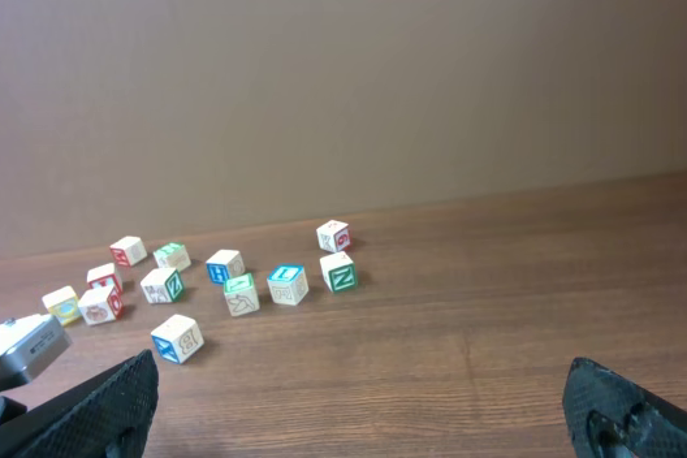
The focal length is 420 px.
Prompt: Would moving the gripper rightward in the image take it from the blue-marked cube at pixel 225,264 toward the green-marked cube at pixel 337,264?
(A) yes
(B) no
Response: (A) yes

Prompt: To protect a centred gripper from the blue-marked cube at pixel 225,264, on which side should a bumper pad go, right or left?
(A) right
(B) left
Response: (B) left

